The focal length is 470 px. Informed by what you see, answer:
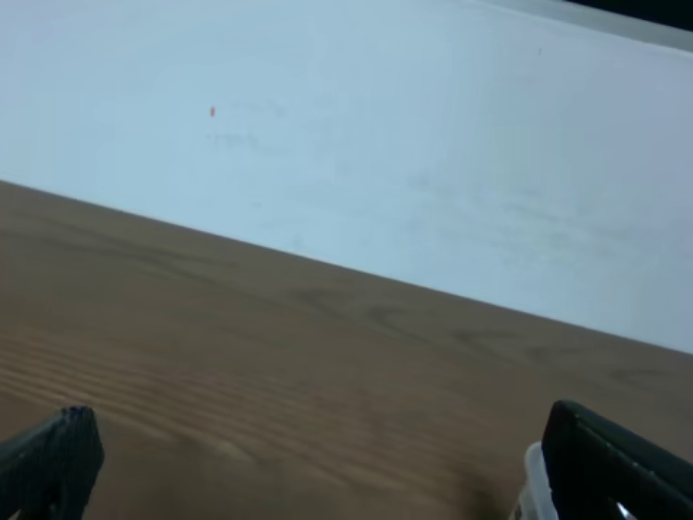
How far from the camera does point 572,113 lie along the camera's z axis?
576mm

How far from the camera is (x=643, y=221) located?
62.1 centimetres

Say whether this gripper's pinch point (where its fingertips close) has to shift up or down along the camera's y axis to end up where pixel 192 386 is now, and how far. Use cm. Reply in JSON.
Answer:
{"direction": "down", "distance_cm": 7.7}

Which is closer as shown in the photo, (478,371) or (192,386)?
(192,386)

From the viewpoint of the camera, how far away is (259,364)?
17.76 inches

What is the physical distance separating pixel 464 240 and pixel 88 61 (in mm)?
556

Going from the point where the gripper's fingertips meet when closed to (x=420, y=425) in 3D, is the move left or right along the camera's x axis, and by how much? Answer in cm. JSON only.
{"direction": "right", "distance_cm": 7.5}

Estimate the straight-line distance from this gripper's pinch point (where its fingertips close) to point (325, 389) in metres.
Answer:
0.361

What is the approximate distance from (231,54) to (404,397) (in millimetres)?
456

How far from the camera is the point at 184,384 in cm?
40.2

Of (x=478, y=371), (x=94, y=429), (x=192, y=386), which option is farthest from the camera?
(x=478, y=371)

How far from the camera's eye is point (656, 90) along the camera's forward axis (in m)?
0.560

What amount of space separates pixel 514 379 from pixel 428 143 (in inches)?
11.83

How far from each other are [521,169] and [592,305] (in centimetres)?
22.3

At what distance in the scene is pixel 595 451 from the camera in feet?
0.267

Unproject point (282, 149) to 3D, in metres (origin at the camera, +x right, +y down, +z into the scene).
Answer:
(-0.087, -0.147, 0.621)

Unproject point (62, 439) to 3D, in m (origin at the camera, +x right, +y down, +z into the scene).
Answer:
(-0.050, 0.032, 0.079)

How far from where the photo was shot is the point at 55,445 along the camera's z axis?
0.076 metres

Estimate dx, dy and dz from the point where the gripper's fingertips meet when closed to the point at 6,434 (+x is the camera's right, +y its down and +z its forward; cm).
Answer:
(-23.5, 9.1, 22.0)

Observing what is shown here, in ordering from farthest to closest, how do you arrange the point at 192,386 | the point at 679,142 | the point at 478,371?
the point at 679,142 > the point at 478,371 > the point at 192,386

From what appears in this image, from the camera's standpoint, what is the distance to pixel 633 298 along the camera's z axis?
664 mm

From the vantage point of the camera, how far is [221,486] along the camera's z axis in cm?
32.7

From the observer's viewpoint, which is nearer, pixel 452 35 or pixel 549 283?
pixel 452 35

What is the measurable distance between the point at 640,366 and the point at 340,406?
44.3cm

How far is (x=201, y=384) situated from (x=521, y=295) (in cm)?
46.3

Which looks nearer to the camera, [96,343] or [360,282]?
[96,343]

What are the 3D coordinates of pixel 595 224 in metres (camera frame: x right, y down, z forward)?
(0.319, -0.045, 0.627)
